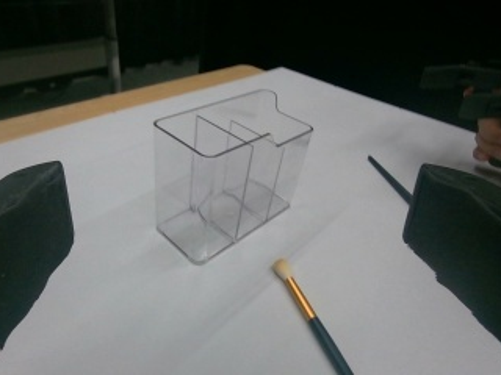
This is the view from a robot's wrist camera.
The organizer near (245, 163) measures 133 mm across.
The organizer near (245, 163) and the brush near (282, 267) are 91 mm apart.
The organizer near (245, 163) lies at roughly 239 mm from the camera.
